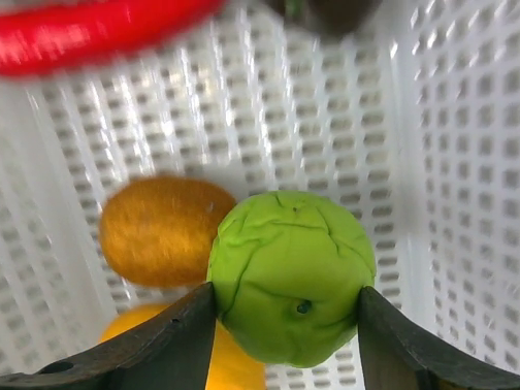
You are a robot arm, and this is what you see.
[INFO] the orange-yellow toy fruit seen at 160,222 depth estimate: 17.8cm
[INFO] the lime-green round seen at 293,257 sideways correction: Right by 0.3cm
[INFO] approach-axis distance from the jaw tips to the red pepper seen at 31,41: 9.0cm
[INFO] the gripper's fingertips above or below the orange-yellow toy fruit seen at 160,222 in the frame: Below
